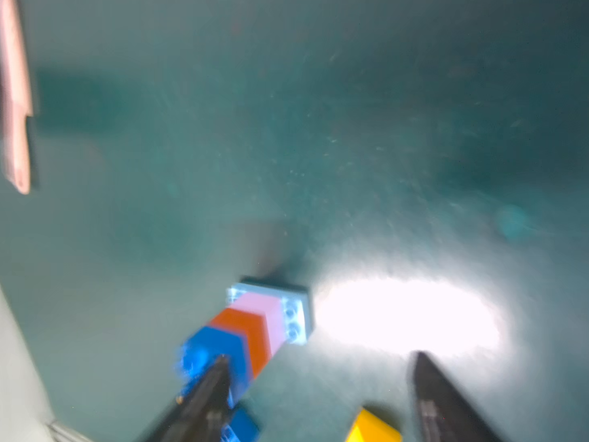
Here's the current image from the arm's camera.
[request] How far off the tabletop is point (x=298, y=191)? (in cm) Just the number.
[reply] 0.0
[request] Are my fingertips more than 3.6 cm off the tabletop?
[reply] yep
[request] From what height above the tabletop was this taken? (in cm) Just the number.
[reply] 16.1
